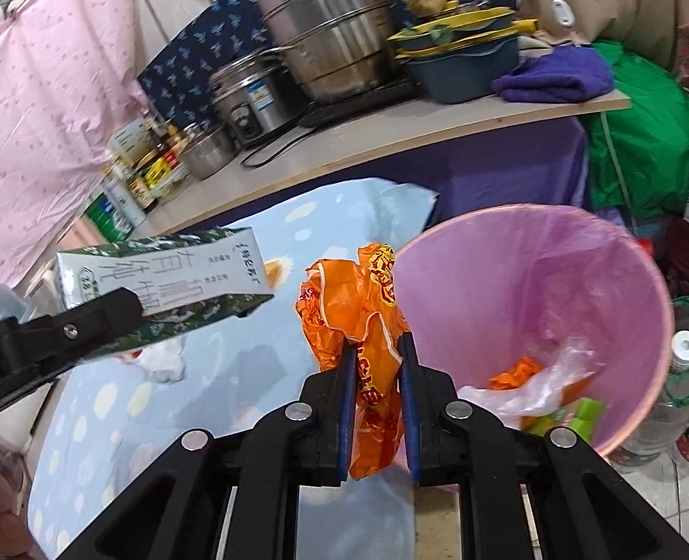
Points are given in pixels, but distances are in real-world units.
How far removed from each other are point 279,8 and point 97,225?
838 millimetres

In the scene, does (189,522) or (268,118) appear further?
(268,118)

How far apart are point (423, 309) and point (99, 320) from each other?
0.271 meters

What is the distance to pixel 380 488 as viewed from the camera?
21.3cm

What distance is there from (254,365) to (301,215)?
0.255 m

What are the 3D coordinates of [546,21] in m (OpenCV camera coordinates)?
(0.486, -0.644, 0.545)

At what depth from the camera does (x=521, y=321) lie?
34.1 centimetres

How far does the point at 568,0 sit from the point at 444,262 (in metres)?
0.786

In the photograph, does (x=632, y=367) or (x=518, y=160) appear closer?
(x=632, y=367)

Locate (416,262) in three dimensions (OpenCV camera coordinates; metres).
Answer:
(0.066, -0.016, 0.310)

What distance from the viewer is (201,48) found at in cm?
94.0

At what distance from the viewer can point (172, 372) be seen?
35.6cm

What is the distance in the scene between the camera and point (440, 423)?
2.97 inches

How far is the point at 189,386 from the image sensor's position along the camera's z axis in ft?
1.126

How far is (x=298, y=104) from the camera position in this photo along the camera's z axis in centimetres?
87.5

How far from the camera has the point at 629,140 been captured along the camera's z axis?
1.334 ft

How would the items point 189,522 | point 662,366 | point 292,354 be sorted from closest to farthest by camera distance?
point 189,522
point 662,366
point 292,354

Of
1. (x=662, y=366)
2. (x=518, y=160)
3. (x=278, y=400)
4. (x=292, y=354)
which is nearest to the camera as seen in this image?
(x=662, y=366)

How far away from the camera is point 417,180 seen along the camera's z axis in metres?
0.605

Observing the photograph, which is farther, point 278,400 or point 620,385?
point 278,400

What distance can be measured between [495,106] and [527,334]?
34.3cm

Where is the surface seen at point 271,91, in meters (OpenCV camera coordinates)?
(-0.209, -0.501, 0.800)

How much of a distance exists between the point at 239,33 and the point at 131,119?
2.038ft
